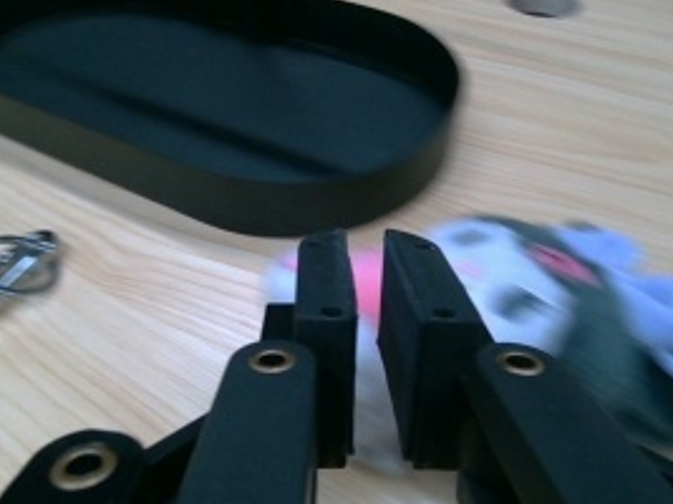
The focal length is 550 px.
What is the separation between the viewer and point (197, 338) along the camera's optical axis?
0.19m

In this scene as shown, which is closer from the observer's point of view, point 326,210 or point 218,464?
point 218,464

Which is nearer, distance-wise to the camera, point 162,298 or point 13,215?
point 162,298

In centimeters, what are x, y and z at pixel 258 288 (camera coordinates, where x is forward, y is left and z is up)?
(20.3, 2.9, -1.4)

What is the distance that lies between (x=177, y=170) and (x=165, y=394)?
3.33 inches

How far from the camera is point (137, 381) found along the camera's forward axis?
0.18 meters

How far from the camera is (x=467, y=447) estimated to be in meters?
0.08

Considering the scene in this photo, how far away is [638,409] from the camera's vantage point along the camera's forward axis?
12.7cm

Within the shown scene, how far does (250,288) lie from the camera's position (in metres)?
0.20

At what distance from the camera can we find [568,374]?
0.07 meters

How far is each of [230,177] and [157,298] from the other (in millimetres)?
52

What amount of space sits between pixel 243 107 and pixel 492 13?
189 millimetres

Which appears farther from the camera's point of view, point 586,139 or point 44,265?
point 586,139

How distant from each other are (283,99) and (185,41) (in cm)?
9.1

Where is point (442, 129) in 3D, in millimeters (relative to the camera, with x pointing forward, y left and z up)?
(223, -42, 49)

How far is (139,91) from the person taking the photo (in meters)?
0.29

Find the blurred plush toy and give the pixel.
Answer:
(568, 296)

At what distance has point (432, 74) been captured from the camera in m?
0.28
